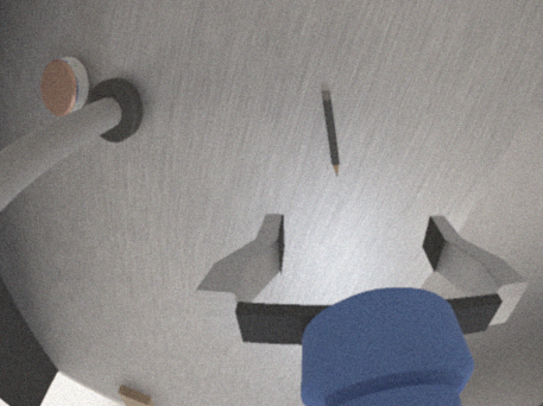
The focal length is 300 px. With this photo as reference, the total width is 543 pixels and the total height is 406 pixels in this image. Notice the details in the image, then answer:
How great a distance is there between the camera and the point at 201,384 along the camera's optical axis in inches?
29.99

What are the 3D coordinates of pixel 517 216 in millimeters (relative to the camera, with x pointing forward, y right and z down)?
(1030, 1121, 66)

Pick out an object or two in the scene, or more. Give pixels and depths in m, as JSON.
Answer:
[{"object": "can", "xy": [64, 86], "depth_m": 0.327}, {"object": "pencil", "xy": [330, 129], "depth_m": 0.337}]

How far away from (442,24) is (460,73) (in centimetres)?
6.4

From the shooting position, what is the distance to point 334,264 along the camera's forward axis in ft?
1.475

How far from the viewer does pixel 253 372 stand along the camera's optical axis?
66.9cm

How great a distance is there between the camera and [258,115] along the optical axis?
0.351 m

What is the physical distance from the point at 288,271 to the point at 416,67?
35.2 centimetres

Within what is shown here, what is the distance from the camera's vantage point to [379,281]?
45.7 cm

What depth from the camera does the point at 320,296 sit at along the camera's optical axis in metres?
0.490

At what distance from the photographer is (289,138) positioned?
36.0cm

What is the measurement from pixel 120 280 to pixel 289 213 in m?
0.402

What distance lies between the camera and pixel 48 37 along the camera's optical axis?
325mm

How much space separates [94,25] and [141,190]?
0.258 metres

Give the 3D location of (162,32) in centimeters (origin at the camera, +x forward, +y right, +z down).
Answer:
(31.3, -14.2, -20.9)
